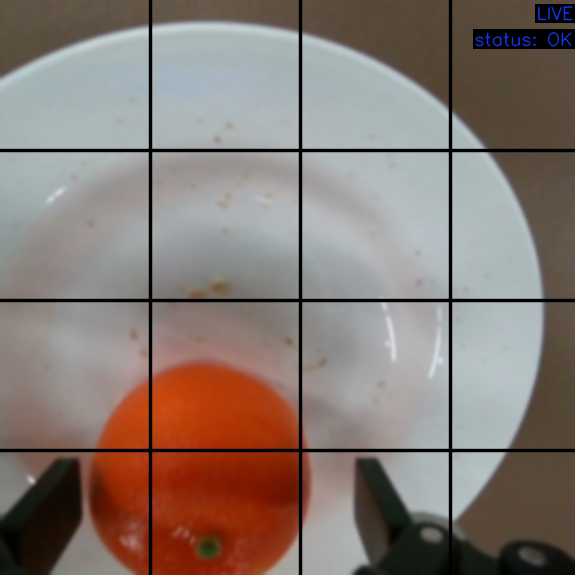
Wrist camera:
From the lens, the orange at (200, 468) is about 13.2 cm away.
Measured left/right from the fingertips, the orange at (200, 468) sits 0.3 cm to the left.
